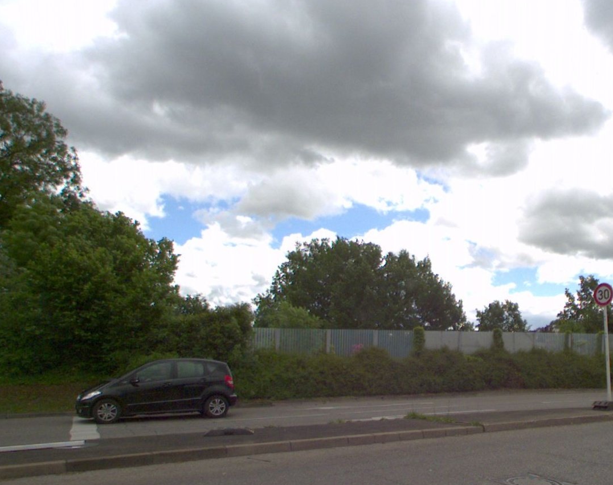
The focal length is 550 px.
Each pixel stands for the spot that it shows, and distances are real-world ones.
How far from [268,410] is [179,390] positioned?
3.42 m

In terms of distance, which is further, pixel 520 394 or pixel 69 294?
pixel 69 294

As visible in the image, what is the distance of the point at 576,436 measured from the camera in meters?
9.11

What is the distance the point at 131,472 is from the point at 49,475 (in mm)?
931

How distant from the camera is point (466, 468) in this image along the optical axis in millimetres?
6761

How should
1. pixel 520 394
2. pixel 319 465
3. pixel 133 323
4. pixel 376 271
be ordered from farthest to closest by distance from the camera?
1. pixel 376 271
2. pixel 520 394
3. pixel 133 323
4. pixel 319 465

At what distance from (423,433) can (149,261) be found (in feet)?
46.5

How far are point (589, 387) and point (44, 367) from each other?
2104 cm

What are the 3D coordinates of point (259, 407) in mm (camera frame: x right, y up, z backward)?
(-1459, -5233, -17907)

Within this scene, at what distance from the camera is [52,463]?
7419mm

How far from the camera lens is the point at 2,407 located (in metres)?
16.7

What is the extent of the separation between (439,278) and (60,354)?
3853 cm

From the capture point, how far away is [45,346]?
1937 cm

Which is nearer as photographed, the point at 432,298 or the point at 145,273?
the point at 145,273

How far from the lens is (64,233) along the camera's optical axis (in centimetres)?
2027

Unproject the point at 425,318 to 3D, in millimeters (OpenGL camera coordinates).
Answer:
(9833, -5958, -44398)

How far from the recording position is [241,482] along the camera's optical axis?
6489mm

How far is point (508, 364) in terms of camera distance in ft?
73.2

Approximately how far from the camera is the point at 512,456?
294 inches

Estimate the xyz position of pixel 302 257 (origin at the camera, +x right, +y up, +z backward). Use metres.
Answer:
(-0.01, -1.76, -62.30)

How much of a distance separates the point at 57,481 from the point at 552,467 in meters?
6.27

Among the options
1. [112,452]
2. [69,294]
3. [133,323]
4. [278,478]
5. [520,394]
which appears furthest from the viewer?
[69,294]

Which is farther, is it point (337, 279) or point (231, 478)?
point (337, 279)
